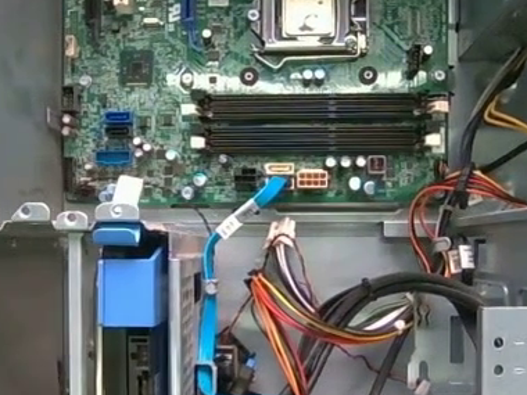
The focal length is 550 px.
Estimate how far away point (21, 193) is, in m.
0.31
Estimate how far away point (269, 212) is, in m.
0.36
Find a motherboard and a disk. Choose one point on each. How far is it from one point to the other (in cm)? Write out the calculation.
Motherboard: at (265, 49), depth ≈ 35.1 cm
Disk: at (133, 381), depth ≈ 22.0 cm
Difference in the image plane ≈ 19.0 cm
Depth difference = 35.1 − 22.0 = 13.1 cm
Total distance = √(difference in the image plane² + depth difference²) = √(19.0² + 13.1²) = 23.1 cm
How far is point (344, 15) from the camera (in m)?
0.35
